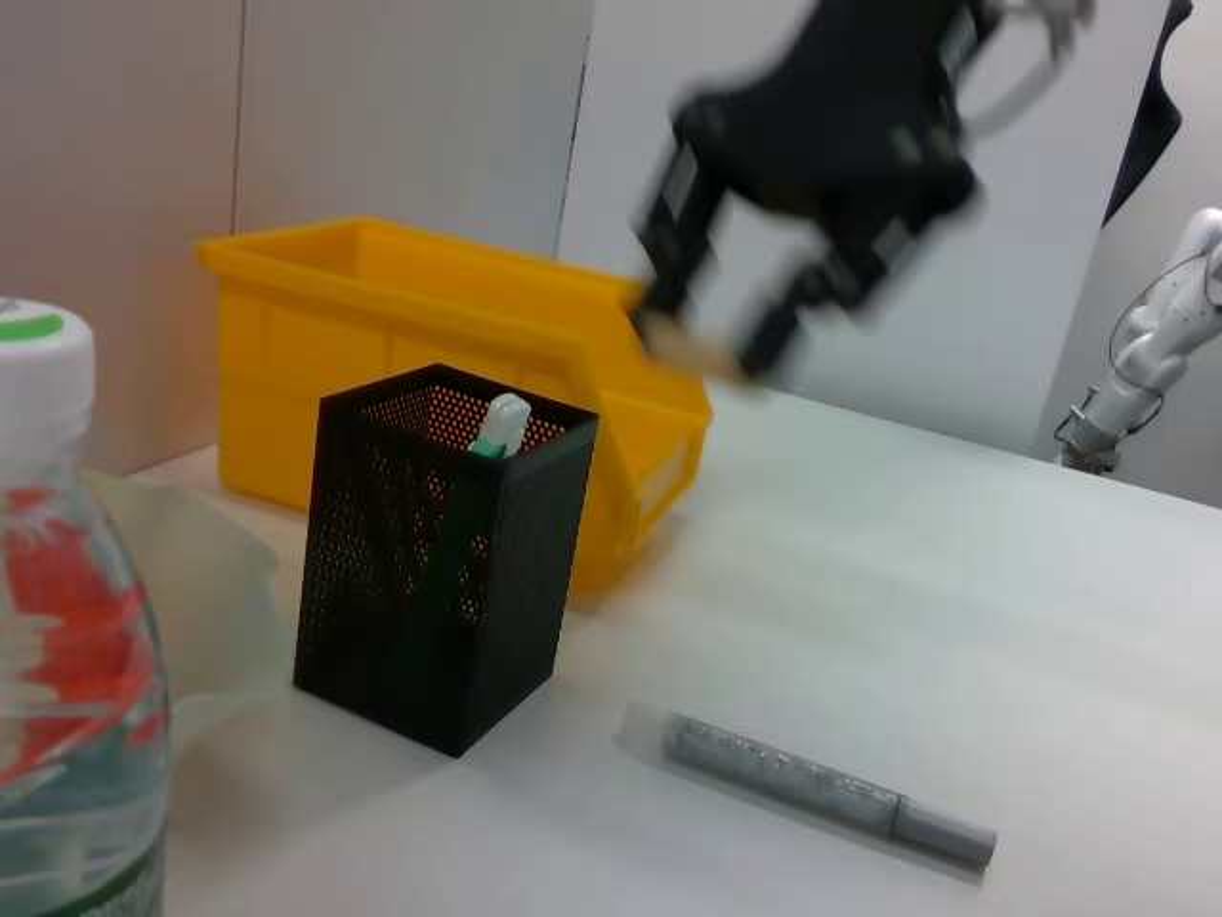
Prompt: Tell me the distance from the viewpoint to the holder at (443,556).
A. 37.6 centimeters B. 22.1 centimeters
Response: A

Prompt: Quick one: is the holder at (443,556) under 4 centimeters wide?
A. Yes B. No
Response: B

